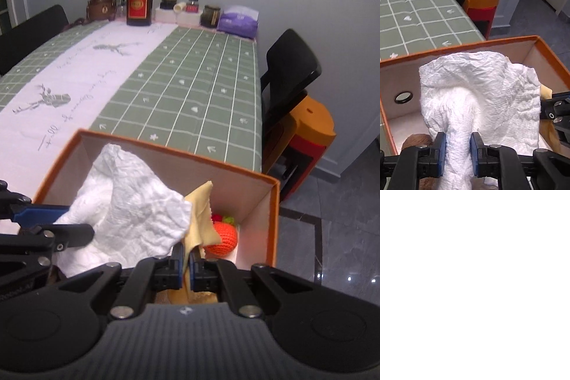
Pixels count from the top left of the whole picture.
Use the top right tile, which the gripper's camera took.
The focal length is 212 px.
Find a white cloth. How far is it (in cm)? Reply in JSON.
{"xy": [482, 91], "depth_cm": 16.4}
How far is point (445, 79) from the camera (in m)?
0.169
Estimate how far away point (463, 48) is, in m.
0.221
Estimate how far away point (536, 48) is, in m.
0.275
